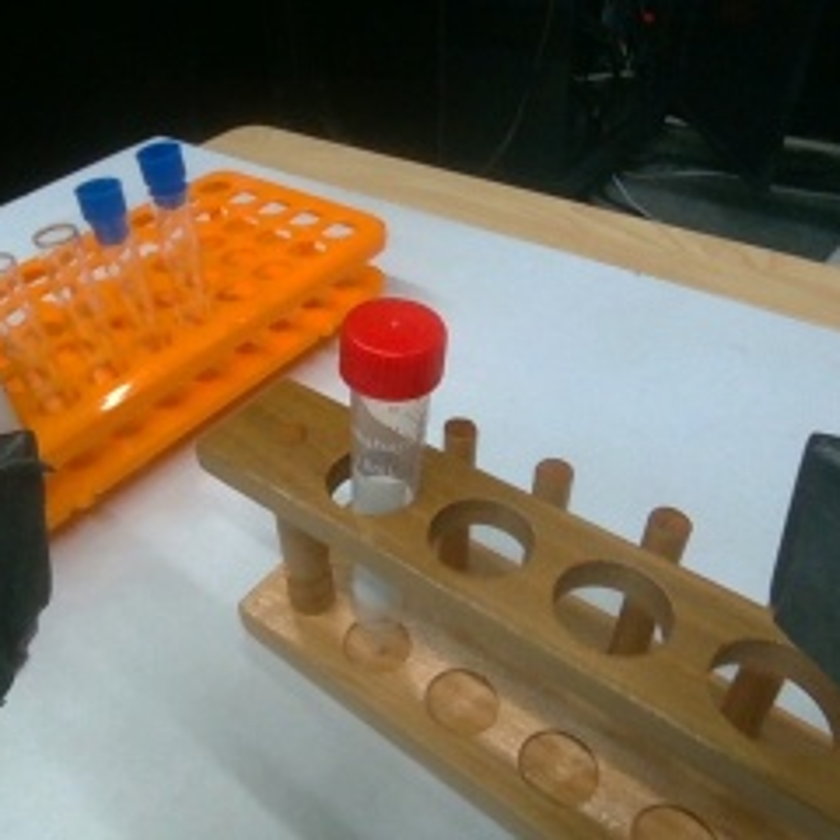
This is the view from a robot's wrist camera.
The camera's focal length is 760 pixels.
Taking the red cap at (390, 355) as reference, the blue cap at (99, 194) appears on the left side in the photo.
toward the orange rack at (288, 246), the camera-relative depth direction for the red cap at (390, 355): farther
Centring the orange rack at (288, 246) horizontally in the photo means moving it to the right.
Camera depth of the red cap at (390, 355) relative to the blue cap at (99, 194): closer.
